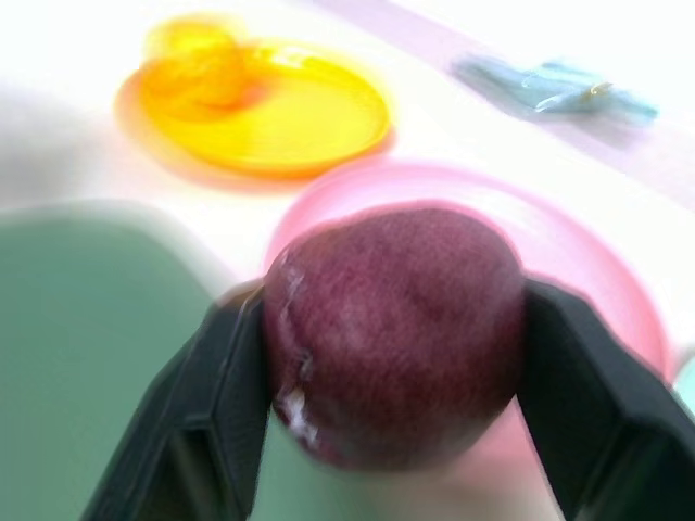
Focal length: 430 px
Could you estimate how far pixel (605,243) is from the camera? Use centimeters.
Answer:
The camera is 24.9 centimeters from pixel (605,243).
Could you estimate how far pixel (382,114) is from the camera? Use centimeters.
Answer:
The camera is 35.1 centimeters from pixel (382,114).
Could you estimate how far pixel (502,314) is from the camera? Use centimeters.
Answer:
The camera is 7.6 centimeters from pixel (502,314).
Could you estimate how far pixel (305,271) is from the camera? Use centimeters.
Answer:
The camera is 7.8 centimeters from pixel (305,271).
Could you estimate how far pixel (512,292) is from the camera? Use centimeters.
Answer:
The camera is 7.8 centimeters from pixel (512,292).
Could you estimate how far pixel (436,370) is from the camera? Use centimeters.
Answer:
The camera is 7.0 centimeters from pixel (436,370).
